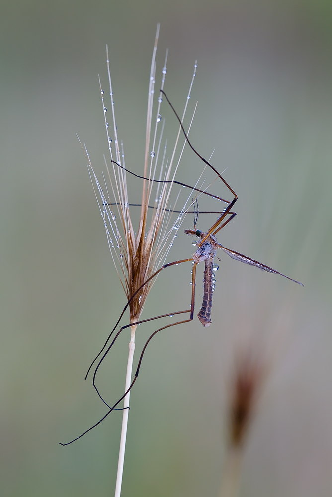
Could you tell me the width of the crane fly in cm? Round it.
Answer:
Side to side, the width of the crane fly is about 4 cm.
How long is the dried grass spikelet at (x=160, y=220) in cm? Round it.
Answer:
The longest visible dimension of the dried grass spikelet at (x=160, y=220) is 5 cm.
How far back from the lens is the dried grass spikelet at (x=160, y=220) in cm? Round it.
Answer:
From the lens, the dried grass spikelet at (x=160, y=220) is about 7 cm away.
Report the point-to-point distance between the crane fly at (x=199, y=256) and the dried grass spikelet at (x=160, y=220). Report lengths in cm. Round it.
Answer:
A string stretched from the crane fly at (x=199, y=256) to the dried grass spikelet at (x=160, y=220) would measure 2 cm.
